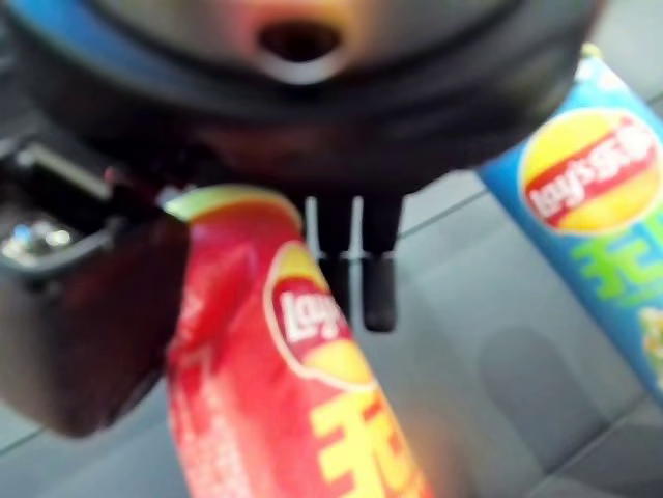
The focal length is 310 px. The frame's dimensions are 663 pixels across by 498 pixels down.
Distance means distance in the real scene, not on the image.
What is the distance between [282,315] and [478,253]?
252mm

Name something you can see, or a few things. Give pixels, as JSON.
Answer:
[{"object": "dark shelf", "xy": [486, 342]}, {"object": "blue chip can", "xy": [596, 218]}, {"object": "red chip can", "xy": [281, 393]}]

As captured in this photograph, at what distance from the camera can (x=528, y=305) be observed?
0.26 meters

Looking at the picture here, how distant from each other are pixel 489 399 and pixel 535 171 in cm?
17.4

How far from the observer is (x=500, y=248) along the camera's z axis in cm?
28.4

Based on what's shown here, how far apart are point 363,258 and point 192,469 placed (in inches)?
3.53

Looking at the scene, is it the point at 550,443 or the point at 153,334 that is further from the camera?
the point at 550,443

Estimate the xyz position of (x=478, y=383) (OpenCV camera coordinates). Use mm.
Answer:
(114, 95, 241)

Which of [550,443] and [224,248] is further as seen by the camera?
[550,443]

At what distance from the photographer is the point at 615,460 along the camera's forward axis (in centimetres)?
21.0

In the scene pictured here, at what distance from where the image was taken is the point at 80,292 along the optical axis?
0.06 metres

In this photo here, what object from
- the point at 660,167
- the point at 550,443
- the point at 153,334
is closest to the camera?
the point at 153,334

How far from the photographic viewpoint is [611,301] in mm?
136

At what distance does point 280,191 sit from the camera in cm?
8.5

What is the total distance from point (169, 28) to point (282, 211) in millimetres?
51

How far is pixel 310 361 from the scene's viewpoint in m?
0.08

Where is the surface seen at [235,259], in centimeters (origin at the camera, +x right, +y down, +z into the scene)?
(-2.4, 0.0, 7.9)

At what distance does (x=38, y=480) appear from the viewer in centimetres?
21.9
